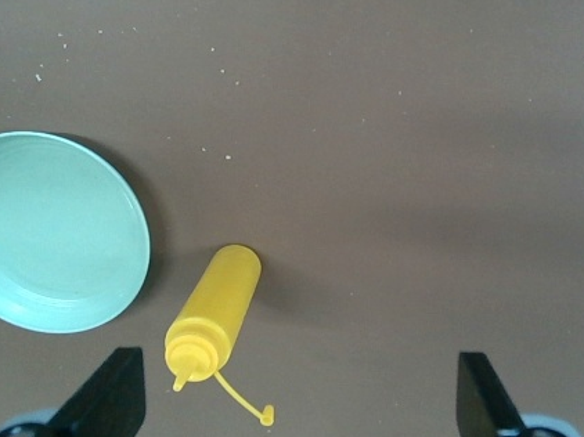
Does the end effector need a leftward or rightward shift to align with the yellow squeeze bottle?

Left.

Does the end effector need a leftward or rightward shift to align with the mint-green plate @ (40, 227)?

Left.

fingertips to the yellow squeeze bottle, forward component along the tool axis only?

Around 20.0cm.

Checking: how far is the mint-green plate from my camera right now?

Around 50.5cm.

